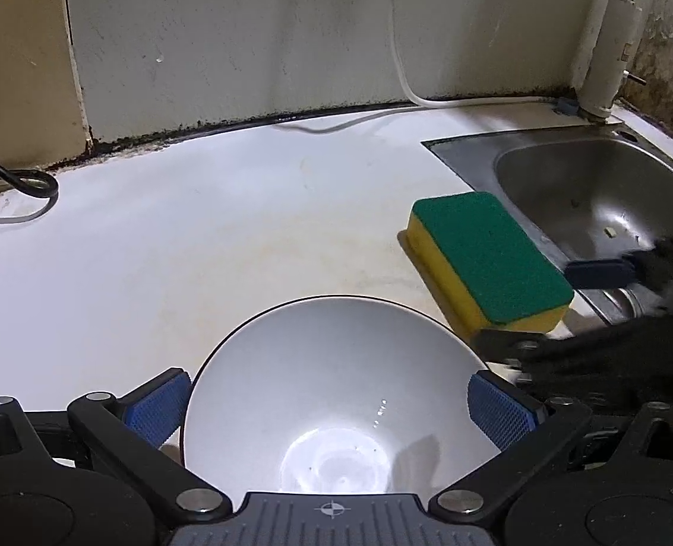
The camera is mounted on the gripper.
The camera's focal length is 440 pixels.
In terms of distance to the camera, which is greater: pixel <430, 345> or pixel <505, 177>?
Pixel <505, 177>
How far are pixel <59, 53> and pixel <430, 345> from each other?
Around 33.3 cm
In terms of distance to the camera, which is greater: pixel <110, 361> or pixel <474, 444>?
Pixel <110, 361>
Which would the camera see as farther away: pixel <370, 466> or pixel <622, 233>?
Pixel <622, 233>
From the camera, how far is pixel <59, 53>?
Around 26.5 cm
